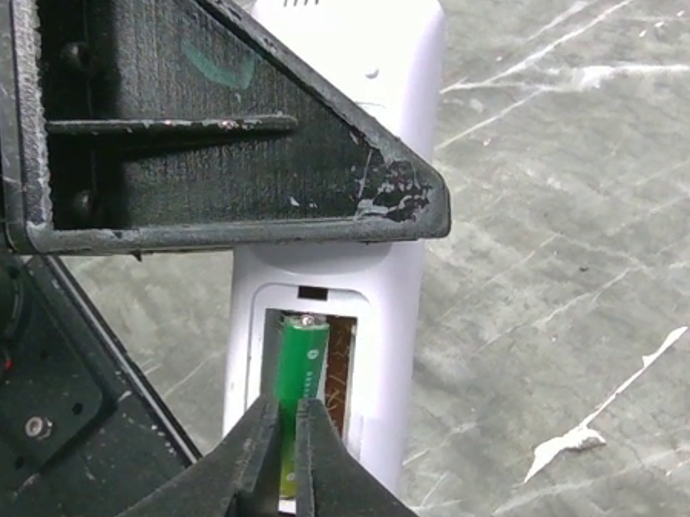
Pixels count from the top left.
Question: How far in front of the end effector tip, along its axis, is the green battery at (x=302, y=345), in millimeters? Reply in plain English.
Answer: Along the gripper's pointing direction, the green battery at (x=302, y=345) lies ahead of the fingertips by 9 mm.

